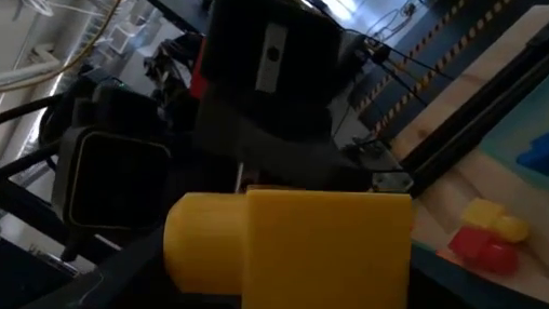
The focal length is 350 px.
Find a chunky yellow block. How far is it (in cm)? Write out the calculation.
Position in the image: (482, 213)
Endpoints: (464, 208), (497, 218)
Span in pixels = √((497 - 464)² + (218 - 208)²) = 34 px
True span ≈ 3.6 cm
Depth = focal length · true span / span in pixels = 350 · 3.6 / 34 = 37.1 cm
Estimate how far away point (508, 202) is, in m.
0.401
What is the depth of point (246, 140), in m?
0.128
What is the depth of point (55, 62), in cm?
420.9
